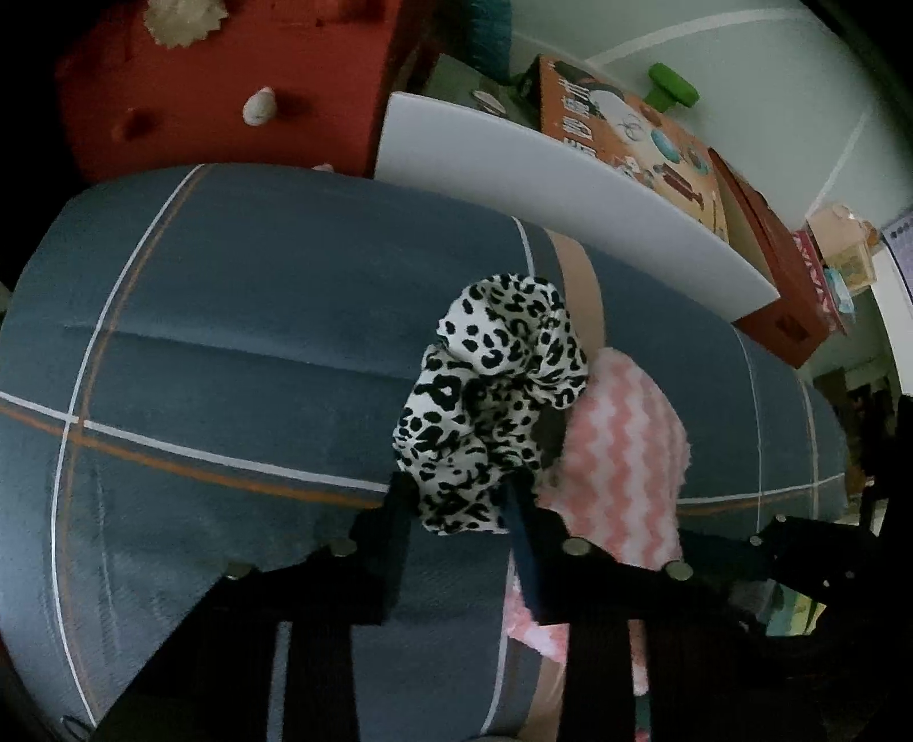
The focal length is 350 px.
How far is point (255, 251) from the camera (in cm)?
12.9
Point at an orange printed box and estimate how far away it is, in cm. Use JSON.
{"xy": [627, 136], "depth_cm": 22.6}
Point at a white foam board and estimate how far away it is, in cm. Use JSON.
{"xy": [570, 210], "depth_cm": 20.5}
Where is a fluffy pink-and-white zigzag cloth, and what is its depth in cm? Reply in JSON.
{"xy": [621, 456], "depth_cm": 12.9}
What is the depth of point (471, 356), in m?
0.108
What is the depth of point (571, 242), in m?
0.195
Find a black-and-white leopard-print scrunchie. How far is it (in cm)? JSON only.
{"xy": [491, 387], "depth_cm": 11.6}
